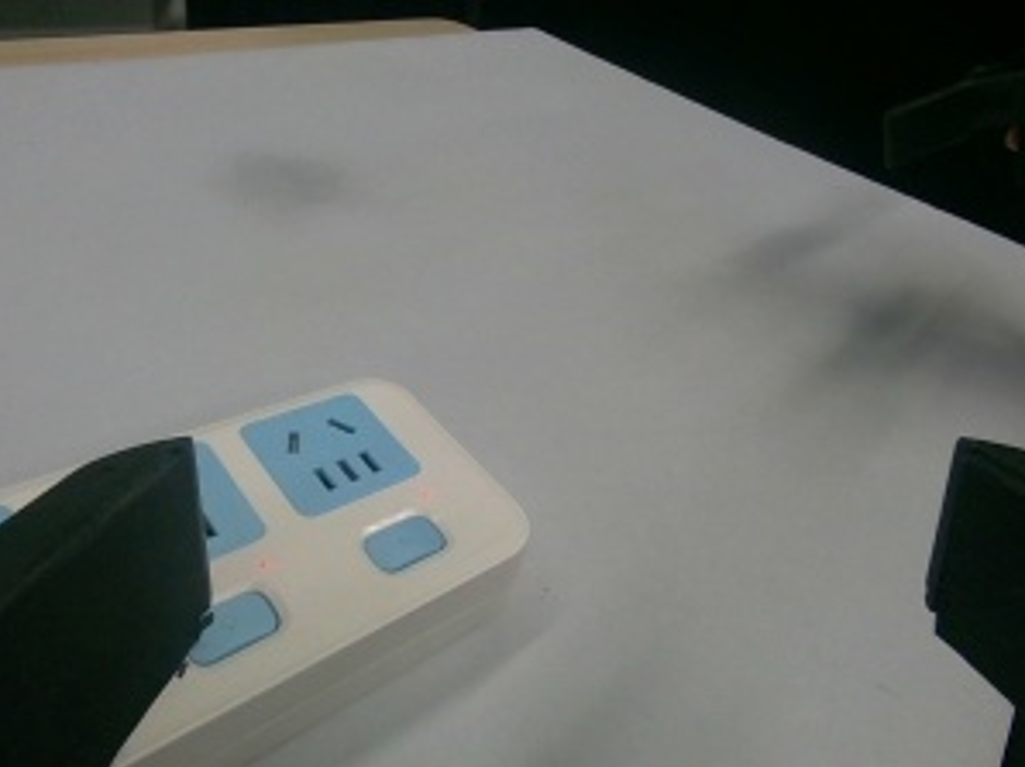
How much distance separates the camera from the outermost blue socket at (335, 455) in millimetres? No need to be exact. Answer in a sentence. The distance between the lens and the outermost blue socket at (335, 455) is 186 mm.
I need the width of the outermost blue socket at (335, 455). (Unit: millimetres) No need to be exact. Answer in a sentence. A grasp on the outermost blue socket at (335, 455) requires a jaw opening of about 33 mm.
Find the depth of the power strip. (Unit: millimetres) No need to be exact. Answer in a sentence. The distance from the camera to the power strip comes out to 173 mm.
